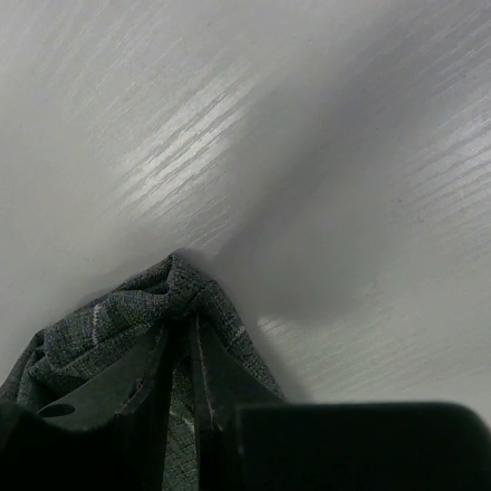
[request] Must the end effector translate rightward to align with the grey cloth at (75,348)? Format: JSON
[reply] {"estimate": false}
